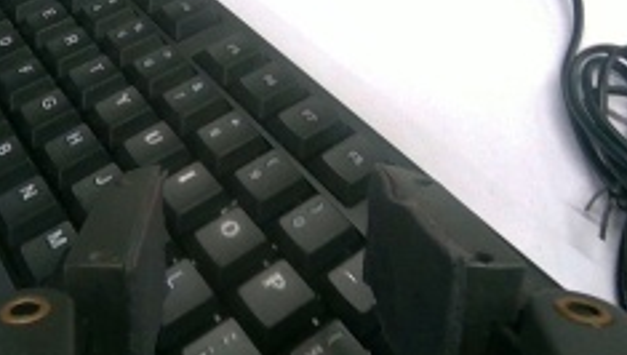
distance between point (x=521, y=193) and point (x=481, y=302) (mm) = 119
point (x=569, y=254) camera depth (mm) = 174
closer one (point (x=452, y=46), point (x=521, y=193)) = point (x=521, y=193)
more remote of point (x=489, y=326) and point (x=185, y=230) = point (x=185, y=230)
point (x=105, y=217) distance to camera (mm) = 80
